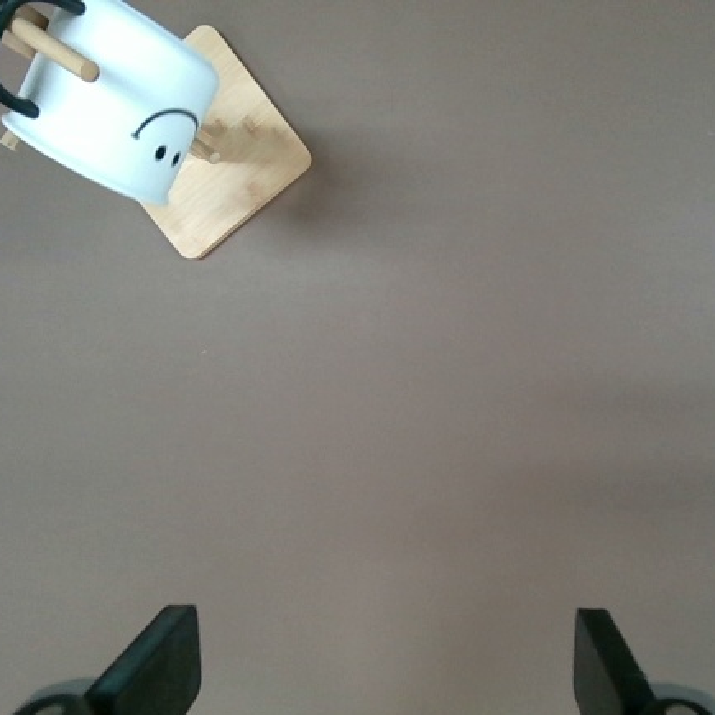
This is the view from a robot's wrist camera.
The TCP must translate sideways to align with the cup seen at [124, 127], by 16 centimeters to the left.
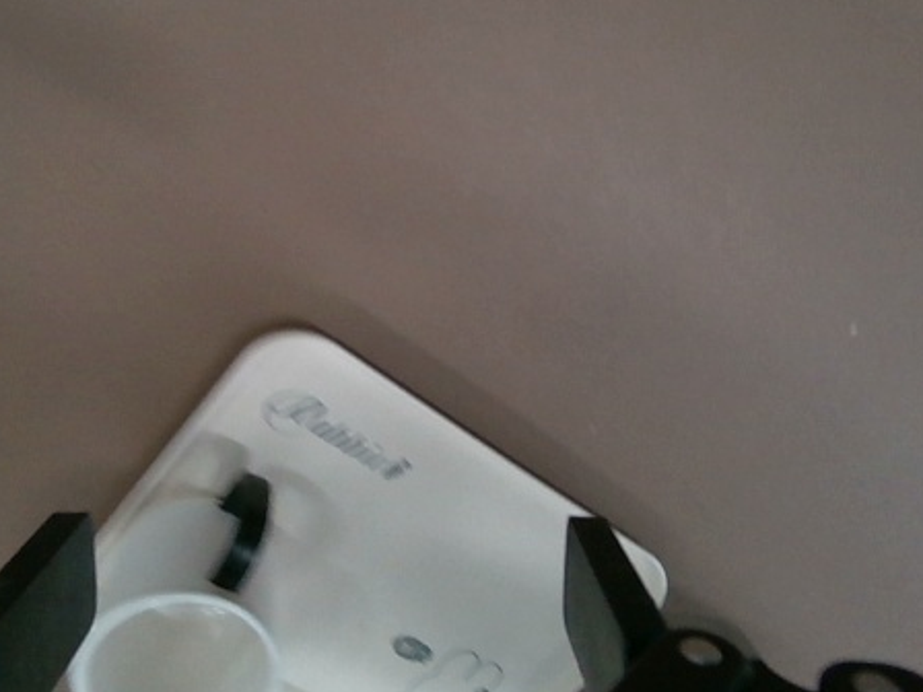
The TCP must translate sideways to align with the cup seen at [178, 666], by 10 centimeters to the left.
